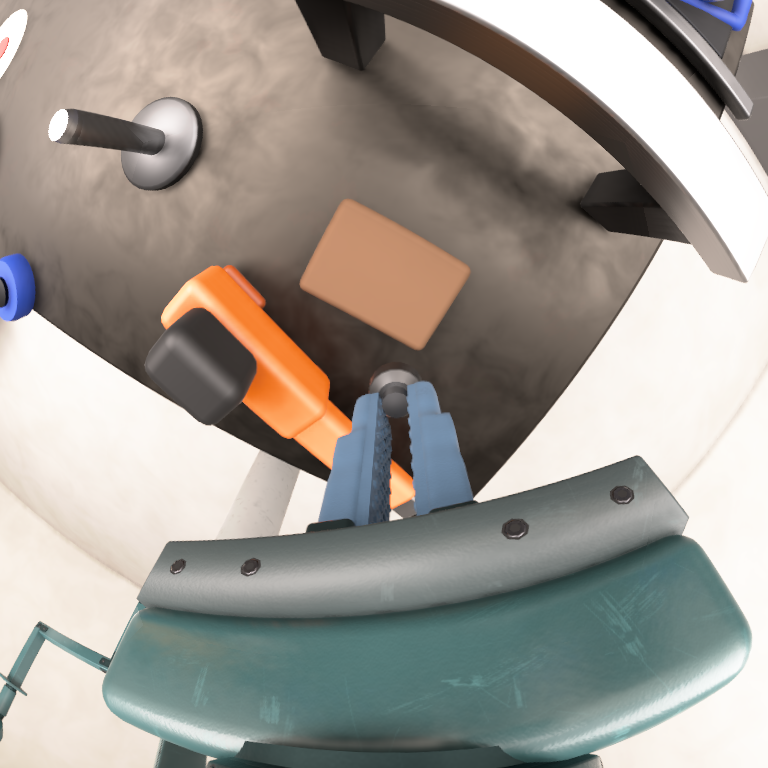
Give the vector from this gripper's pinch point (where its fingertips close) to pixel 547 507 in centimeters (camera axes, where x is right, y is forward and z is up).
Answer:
(2.2, -9.7, -1.1)

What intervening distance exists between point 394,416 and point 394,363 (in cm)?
2.4

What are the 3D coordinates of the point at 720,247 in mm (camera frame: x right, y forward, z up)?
(210, 140, 85)

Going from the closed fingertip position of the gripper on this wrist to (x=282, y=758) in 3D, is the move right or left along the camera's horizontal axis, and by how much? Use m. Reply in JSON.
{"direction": "left", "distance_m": 0.018}

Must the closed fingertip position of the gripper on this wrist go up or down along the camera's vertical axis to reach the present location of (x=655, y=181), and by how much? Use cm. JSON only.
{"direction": "up", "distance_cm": 12.9}

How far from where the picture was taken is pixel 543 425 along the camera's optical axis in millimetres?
1395

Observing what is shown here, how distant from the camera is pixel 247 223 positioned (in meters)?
0.318

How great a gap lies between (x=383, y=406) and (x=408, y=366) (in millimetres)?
22

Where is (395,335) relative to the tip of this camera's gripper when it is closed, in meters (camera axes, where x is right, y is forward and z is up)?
(0.005, 0.193, 0.058)

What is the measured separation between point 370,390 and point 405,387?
1.6 centimetres

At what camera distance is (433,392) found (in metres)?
0.136

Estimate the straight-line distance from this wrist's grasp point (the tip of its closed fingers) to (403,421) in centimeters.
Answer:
26.1

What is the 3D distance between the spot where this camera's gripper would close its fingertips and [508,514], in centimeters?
9.7

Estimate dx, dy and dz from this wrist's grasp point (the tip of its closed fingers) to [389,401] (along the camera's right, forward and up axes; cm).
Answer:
(-0.4, -0.8, 0.3)

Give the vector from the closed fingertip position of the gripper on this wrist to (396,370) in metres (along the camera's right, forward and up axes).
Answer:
(-0.001, -0.003, 0.016)

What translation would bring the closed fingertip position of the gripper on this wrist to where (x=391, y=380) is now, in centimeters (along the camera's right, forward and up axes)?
(-0.3, -0.5, 1.2)

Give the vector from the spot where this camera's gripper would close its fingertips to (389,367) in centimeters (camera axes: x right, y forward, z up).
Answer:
(-0.4, -0.1, 1.7)

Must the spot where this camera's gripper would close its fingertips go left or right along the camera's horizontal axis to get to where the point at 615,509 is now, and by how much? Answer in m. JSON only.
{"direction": "right", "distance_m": 0.033}

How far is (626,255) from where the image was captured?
0.315 m

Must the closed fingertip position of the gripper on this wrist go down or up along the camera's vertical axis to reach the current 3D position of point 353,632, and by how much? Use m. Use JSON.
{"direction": "down", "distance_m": 0.026}
